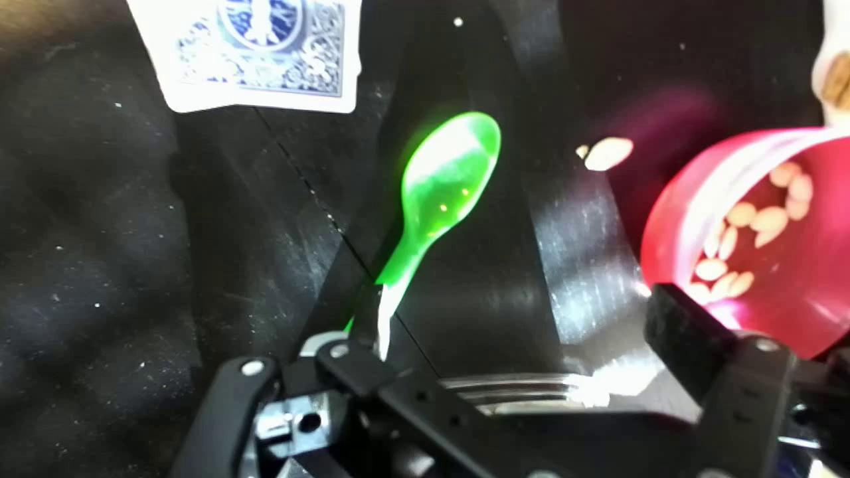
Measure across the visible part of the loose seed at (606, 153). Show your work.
True size: about 2.3 cm
Endpoints: (585, 165), (630, 140)
Size in pixels = sqrt((630 - 585)^2 + (165 - 140)^2) = 51 px
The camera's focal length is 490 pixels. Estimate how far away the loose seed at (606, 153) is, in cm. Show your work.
Distance from the camera = focal length * true size / size in pixels = 490 * 2.3 / 51 = 22.1 cm
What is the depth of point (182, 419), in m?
0.223
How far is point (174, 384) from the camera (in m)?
0.214
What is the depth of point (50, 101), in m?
0.156
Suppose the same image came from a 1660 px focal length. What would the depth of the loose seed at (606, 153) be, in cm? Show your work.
Distance from the camera = focal length * true size / size in pixels = 1660 * 2.3 / 51 = 74.9 cm
